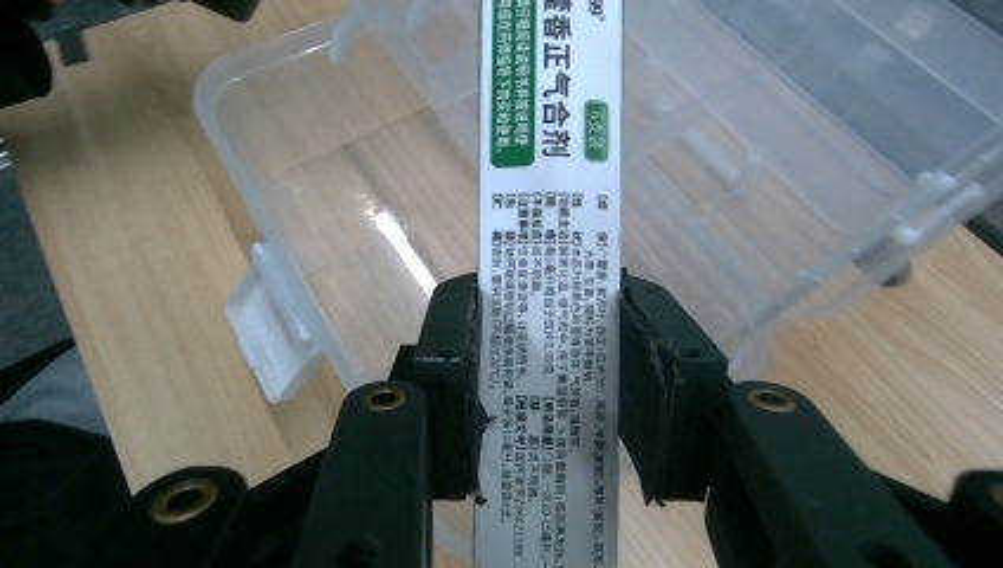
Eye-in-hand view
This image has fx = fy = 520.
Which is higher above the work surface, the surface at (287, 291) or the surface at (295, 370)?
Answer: the surface at (287, 291)
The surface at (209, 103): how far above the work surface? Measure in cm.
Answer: 9.4 cm
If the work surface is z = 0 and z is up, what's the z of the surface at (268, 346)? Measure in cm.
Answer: 5.7 cm
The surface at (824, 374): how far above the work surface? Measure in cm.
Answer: 0.0 cm
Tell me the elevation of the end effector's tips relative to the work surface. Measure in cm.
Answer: 22.5 cm
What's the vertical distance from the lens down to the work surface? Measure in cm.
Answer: 32.8 cm
